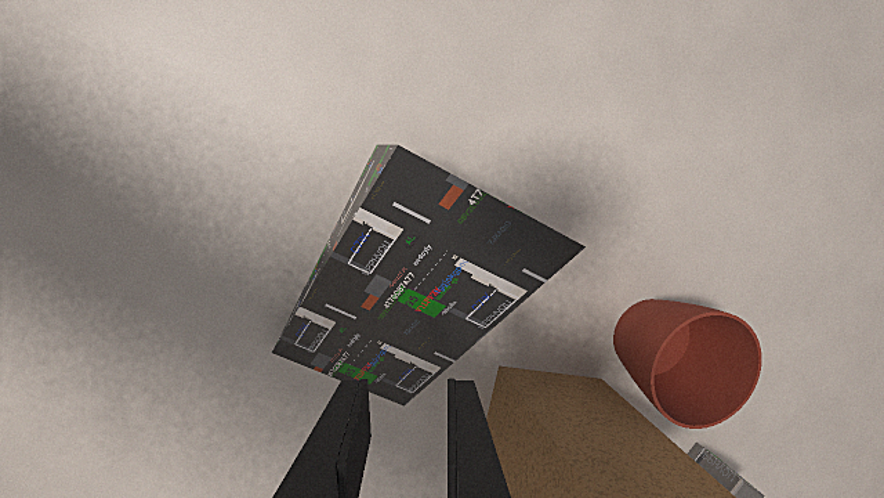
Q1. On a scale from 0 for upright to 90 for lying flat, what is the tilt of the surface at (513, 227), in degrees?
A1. 52

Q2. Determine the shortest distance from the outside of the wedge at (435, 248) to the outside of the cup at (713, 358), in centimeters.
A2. 8.4

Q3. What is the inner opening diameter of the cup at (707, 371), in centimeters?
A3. 6.0

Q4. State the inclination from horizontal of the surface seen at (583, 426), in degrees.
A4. 90

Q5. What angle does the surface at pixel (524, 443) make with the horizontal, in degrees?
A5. 90

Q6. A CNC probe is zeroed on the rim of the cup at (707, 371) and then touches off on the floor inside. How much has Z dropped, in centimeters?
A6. 4.6

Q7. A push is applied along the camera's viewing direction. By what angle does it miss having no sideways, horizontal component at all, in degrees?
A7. 16

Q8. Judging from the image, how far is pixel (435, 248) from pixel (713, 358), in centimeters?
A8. 19.3

